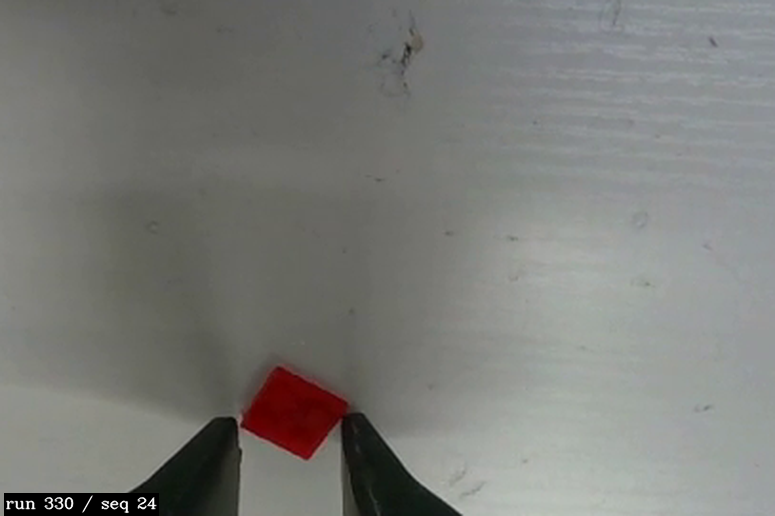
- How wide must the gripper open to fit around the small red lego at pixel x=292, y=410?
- roughly 16 mm
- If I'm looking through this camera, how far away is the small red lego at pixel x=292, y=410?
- Roughly 149 mm from the viewpoint.
